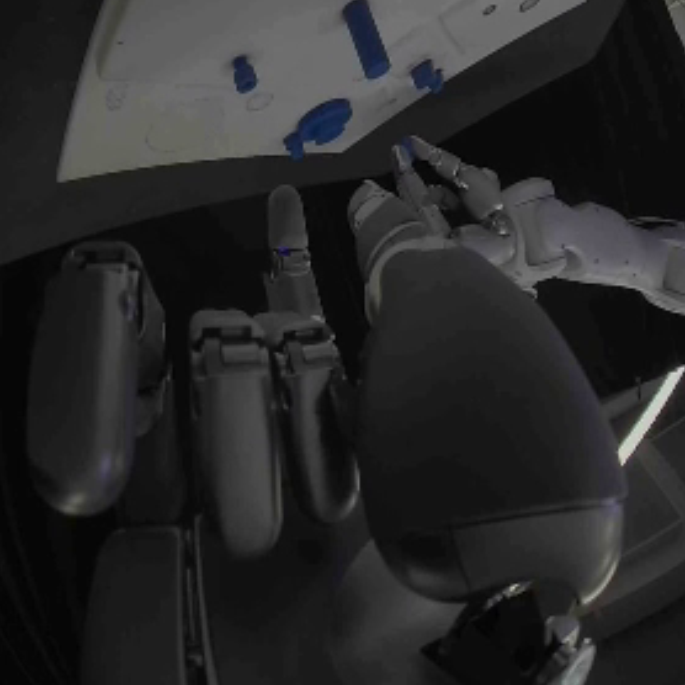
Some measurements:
[request] nearer the camera? the spot at pixel column 154, row 102 or the spot at pixel column 521, row 109
1) the spot at pixel column 154, row 102
2) the spot at pixel column 521, row 109
[reply] 1)
[request] Estimate depth: the spot at pixel column 570, row 163.
1) 41.5 inches
2) 85.1 inches
[reply] 1)
[request] Let me know the depth of the spot at pixel column 232, row 188.
1) 15.7 inches
2) 29.9 inches
[reply] 1)
[request] Which is nearer to us in this shot, the spot at pixel column 365, row 45 or the spot at pixel column 528, row 18?
1) the spot at pixel column 365, row 45
2) the spot at pixel column 528, row 18
[reply] 1)
[request] For this image, determine the depth of the spot at pixel column 457, row 50.
1) 5.4 inches
2) 10.5 inches
3) 20.5 inches
4) 2.7 inches
[reply] 2)
